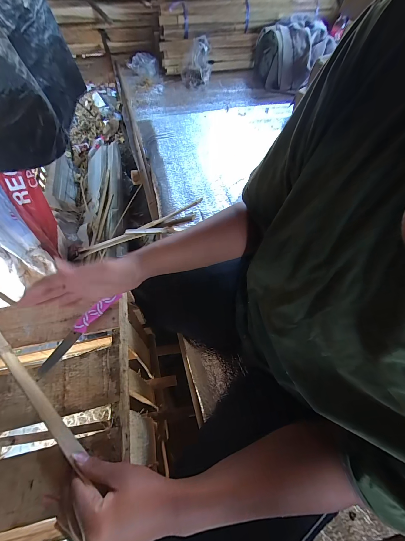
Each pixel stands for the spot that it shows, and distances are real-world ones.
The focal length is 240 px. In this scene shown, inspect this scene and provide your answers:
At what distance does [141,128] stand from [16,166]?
52.2 centimetres

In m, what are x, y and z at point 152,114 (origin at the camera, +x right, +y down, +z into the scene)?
(-0.245, -0.756, 1.157)

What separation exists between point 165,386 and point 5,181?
91.2 centimetres

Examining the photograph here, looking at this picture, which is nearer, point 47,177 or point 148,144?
point 148,144

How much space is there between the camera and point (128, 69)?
1334 mm

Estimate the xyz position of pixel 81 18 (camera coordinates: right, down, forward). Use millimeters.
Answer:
(-695, -1451, 1372)

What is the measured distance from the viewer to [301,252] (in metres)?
0.282

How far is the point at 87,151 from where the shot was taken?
1.884m

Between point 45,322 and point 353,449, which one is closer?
point 353,449

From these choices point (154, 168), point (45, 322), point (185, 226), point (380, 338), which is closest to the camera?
point (380, 338)

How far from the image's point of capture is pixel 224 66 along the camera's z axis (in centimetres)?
133.7

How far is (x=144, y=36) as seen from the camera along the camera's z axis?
1.489m

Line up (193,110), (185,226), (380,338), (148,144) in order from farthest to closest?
(193,110) → (148,144) → (185,226) → (380,338)

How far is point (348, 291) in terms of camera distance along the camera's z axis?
0.236m

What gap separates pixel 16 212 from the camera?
0.917 m

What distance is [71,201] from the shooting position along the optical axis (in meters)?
1.617

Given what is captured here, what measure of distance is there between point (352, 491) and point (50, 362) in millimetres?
468

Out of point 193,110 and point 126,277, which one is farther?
point 193,110

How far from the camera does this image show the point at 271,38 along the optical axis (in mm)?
1223

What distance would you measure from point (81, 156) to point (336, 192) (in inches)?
82.61

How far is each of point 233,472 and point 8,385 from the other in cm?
36.8

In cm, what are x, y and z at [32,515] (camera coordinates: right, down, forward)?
(-20.8, 30.0, 29.2)

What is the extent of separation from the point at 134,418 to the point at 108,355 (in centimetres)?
14.4
